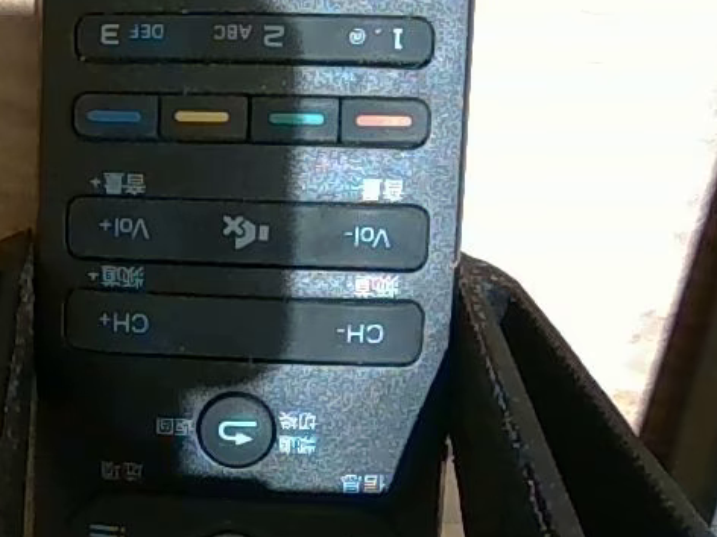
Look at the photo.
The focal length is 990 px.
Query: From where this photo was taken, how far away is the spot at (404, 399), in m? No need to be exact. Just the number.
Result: 0.10
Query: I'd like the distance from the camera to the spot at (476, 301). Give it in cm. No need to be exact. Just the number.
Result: 10
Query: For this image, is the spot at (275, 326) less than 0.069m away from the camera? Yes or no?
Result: no
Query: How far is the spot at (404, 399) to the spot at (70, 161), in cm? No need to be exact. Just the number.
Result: 4
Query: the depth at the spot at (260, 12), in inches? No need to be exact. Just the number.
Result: 4
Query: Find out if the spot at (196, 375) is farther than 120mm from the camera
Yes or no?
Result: no
